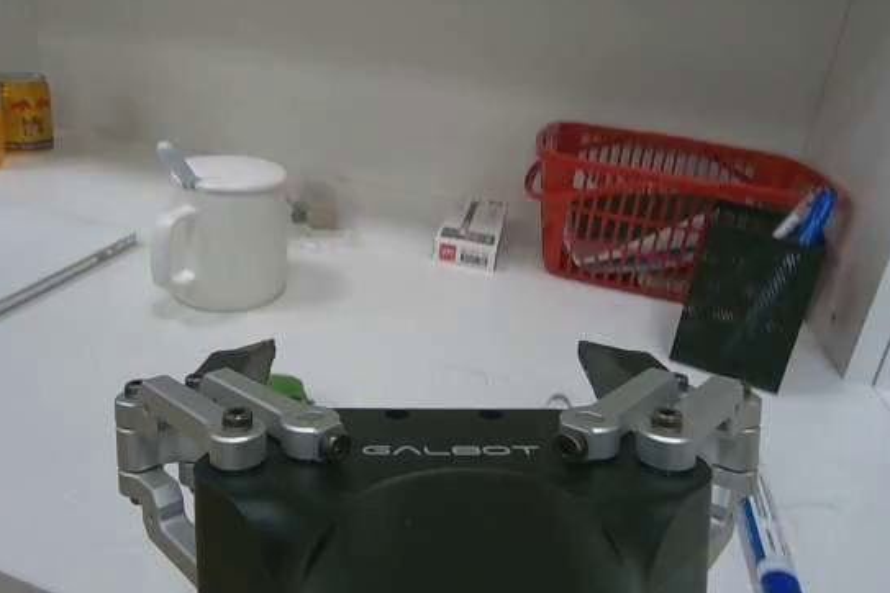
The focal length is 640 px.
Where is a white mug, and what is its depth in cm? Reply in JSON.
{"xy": [220, 241], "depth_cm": 44.7}
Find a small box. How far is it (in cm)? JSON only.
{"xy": [467, 238], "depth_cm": 59.0}
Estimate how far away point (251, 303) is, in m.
0.47
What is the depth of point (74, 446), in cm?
32.3
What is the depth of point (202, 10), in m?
0.79
